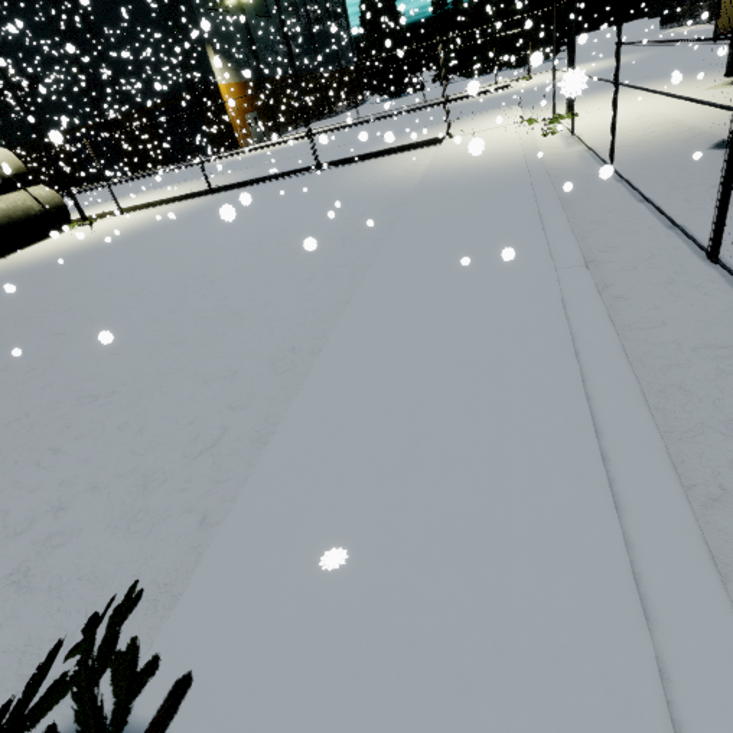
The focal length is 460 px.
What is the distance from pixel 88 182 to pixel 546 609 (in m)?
58.8

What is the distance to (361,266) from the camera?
7.75 m

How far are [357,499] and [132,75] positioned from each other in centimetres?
5171

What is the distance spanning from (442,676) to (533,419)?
190cm

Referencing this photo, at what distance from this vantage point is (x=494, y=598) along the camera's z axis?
7.30ft

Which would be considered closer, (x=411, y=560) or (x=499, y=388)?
(x=411, y=560)

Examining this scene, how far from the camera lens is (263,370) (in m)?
5.34

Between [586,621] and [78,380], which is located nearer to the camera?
[586,621]

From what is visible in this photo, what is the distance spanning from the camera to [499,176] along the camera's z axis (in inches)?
405

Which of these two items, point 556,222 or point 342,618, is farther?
point 556,222

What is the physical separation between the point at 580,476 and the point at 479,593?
102cm

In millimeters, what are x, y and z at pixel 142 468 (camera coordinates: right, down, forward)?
(-2039, 938, 4186)

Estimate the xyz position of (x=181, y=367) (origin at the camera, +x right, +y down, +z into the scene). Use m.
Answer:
(-2.35, 0.03, 5.94)

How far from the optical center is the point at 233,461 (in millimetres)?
3960

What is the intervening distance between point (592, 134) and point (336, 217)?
288 inches

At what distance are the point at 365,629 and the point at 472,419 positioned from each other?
5.73ft

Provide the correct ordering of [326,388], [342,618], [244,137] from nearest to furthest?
[342,618], [326,388], [244,137]

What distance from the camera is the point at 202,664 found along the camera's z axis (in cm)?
228

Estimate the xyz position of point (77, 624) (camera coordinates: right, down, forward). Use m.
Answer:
(-1.85, 1.65, 2.87)

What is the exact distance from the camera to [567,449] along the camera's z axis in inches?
117

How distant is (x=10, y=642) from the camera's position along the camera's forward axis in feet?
9.37

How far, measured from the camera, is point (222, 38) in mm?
43408

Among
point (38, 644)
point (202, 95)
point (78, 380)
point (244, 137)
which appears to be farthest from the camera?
point (244, 137)
